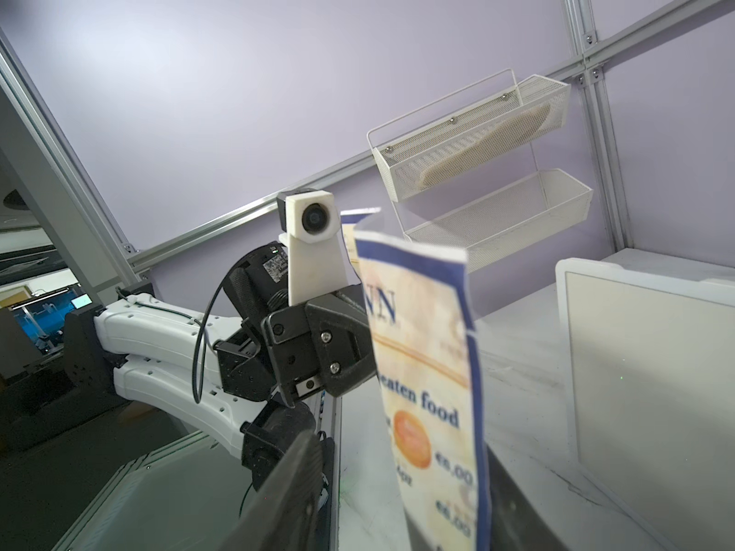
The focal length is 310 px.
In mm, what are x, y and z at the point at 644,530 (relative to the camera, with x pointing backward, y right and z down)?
(-261, 243, 208)

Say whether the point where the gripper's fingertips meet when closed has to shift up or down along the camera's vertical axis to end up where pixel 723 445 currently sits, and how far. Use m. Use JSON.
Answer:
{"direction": "down", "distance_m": 0.053}

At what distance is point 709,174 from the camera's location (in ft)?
1.596

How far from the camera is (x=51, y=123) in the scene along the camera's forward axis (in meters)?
0.590

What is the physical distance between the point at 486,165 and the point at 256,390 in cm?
58.2

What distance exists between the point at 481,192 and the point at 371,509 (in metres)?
0.569

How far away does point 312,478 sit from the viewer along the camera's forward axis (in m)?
0.090

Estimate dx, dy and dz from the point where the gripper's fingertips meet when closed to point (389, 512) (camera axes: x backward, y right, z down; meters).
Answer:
(-0.286, 0.023, 0.221)

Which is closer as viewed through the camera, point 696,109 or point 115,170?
point 696,109

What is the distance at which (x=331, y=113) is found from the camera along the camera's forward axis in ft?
2.020

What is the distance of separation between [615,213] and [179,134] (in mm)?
943

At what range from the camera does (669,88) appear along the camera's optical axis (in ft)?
1.624

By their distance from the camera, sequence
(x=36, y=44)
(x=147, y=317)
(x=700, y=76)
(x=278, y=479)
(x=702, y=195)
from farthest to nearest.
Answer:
(x=36, y=44), (x=702, y=195), (x=700, y=76), (x=147, y=317), (x=278, y=479)

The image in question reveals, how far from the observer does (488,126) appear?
0.484 m

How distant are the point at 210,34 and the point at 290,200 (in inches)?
22.27

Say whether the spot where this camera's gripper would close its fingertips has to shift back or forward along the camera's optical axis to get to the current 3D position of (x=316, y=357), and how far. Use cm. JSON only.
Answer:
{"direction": "forward", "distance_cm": 13.6}

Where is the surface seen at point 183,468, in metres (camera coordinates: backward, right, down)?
(-0.671, -0.378, 0.372)

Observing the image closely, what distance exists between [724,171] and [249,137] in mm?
829

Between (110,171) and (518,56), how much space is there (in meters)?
0.838

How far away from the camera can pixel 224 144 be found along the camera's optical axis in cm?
61.9

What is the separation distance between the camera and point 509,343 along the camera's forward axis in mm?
559

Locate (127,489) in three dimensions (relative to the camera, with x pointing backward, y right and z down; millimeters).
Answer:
(-694, -507, 423)

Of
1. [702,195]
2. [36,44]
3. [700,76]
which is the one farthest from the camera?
[36,44]

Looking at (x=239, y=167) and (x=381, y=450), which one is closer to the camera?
(x=381, y=450)

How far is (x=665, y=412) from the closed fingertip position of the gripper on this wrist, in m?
0.255

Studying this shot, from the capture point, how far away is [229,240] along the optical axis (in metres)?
0.662
